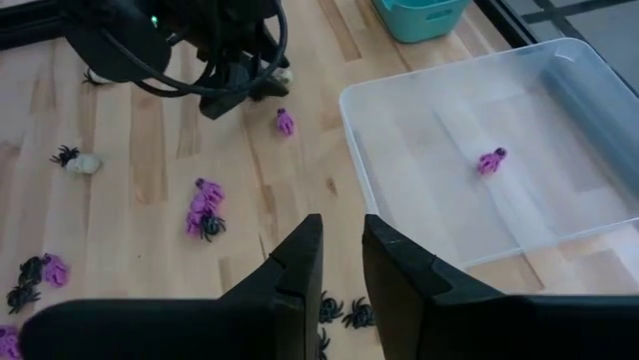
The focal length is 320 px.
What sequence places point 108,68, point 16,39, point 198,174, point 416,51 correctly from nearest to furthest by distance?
point 108,68 → point 198,174 → point 416,51 → point 16,39

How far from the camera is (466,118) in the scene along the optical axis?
1.188 feet

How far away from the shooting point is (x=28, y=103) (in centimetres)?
43.1

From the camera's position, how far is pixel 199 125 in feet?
1.280

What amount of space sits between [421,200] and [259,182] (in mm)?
168

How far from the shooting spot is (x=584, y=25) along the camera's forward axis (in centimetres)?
156.3

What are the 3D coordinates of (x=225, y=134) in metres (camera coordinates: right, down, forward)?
(-0.106, -0.054, 0.380)

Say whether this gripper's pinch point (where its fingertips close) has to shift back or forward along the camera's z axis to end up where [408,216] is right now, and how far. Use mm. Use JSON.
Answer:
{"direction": "forward", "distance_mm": 207}

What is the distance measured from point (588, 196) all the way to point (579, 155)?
0.046m

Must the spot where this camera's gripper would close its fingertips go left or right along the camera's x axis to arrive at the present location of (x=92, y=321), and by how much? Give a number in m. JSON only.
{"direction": "left", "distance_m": 0.035}

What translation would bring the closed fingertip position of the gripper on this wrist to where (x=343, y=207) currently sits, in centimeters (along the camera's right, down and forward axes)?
(1.7, 0.9, 21.7)

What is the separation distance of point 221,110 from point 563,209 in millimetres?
337

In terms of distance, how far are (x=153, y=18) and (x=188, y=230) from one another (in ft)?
0.614

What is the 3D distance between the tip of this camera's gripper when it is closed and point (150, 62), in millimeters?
213

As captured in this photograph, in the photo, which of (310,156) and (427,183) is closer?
(427,183)

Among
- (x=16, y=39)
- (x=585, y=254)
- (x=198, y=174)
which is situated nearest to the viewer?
(x=585, y=254)

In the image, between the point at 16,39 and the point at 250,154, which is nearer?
the point at 250,154

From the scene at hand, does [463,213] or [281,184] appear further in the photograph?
[281,184]

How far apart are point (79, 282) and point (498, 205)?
41.3 cm

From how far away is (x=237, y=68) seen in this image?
0.961ft

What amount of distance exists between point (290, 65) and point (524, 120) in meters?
0.285

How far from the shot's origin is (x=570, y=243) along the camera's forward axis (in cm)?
29.2

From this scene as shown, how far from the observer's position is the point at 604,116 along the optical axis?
314 mm

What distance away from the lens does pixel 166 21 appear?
27.8 cm

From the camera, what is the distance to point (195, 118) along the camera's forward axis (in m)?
0.395

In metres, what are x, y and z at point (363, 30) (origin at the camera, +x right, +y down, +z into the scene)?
(0.066, -0.204, 0.443)

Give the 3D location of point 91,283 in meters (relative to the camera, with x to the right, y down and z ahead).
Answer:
(-0.217, 0.100, 0.311)
